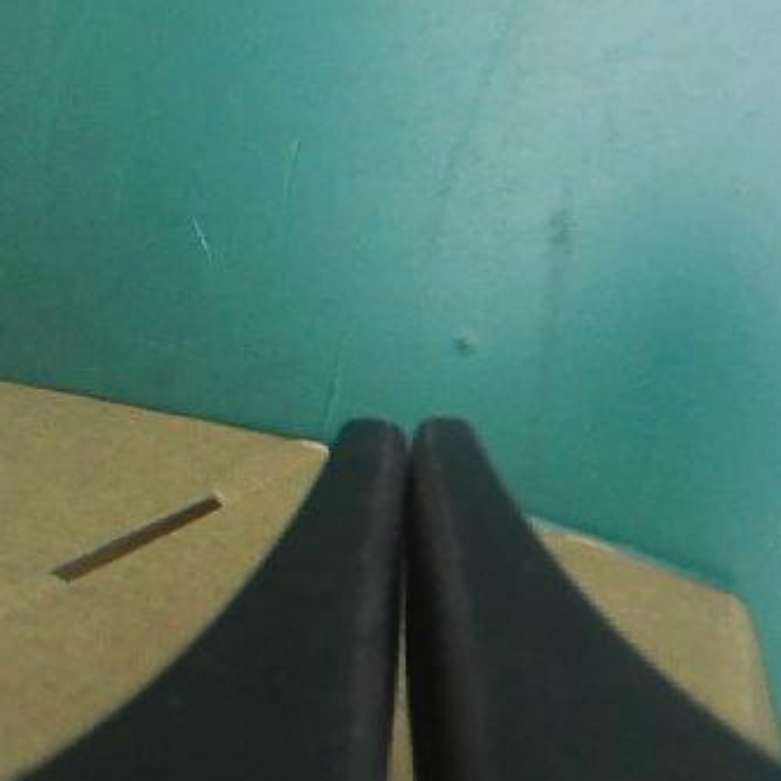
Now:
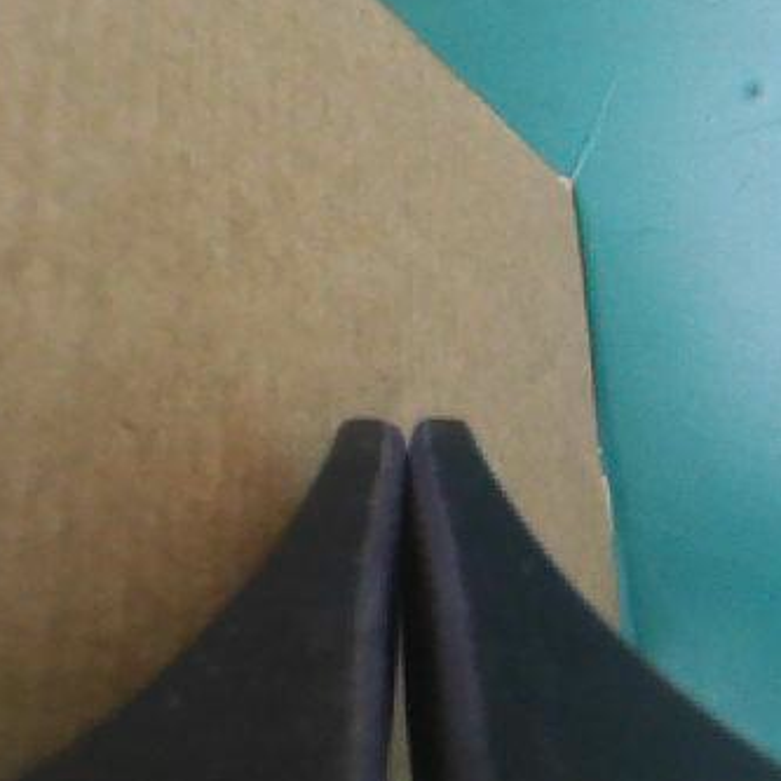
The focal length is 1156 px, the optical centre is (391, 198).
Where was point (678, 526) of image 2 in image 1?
hidden
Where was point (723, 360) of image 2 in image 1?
hidden
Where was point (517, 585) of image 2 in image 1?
on the gripper
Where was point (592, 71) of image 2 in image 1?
[326, 337]
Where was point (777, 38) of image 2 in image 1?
[475, 300]
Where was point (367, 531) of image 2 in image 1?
on the gripper
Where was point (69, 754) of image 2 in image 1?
on the gripper
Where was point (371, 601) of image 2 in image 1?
on the gripper
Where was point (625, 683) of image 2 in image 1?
on the gripper
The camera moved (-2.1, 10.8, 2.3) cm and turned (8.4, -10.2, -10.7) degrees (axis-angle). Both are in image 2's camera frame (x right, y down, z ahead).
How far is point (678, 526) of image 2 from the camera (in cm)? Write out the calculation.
Same point in image 1: hidden, so can't triangulate
Estimated depth ~ 23.2 cm
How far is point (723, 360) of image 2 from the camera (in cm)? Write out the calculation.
Same point in image 1: hidden, so can't triangulate
Estimated depth ~ 23.6 cm
